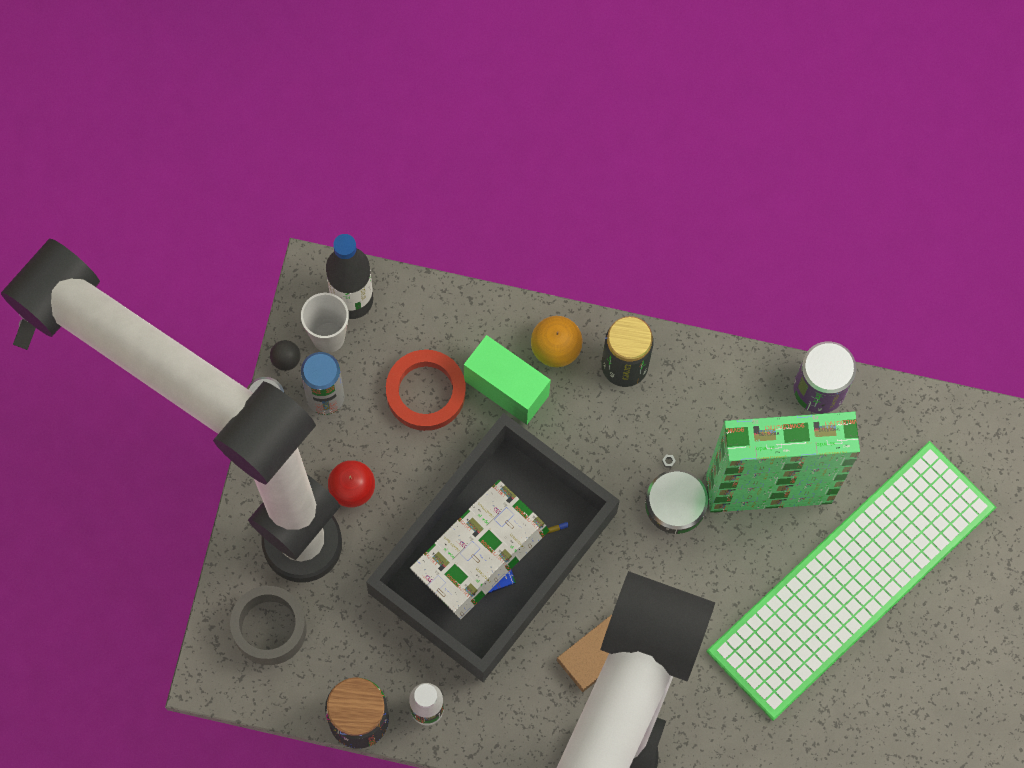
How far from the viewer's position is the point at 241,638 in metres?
3.531

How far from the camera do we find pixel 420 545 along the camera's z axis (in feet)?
11.867

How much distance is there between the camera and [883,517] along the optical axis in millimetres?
3624

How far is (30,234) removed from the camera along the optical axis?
14.879 ft

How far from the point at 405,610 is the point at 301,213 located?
1216 millimetres

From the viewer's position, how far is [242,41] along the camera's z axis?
15.234 feet

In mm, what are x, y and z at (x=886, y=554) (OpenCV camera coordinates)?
(515, 234, 3612)

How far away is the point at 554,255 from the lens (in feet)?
14.889

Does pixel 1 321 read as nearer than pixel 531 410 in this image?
No

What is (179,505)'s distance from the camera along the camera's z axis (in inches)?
173.34

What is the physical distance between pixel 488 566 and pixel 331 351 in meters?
0.407

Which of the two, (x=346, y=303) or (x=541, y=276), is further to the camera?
(x=541, y=276)

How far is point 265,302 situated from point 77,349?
329 millimetres

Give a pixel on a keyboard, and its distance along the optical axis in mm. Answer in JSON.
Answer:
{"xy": [850, 580], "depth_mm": 3601}

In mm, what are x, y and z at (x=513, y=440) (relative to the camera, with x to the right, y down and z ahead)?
(2, 78, 3633)

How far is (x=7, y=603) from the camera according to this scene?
4.351m

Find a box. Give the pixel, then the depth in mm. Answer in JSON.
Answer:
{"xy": [781, 461], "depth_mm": 3394}

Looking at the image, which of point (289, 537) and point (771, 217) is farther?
point (771, 217)

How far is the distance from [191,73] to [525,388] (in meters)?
1.298
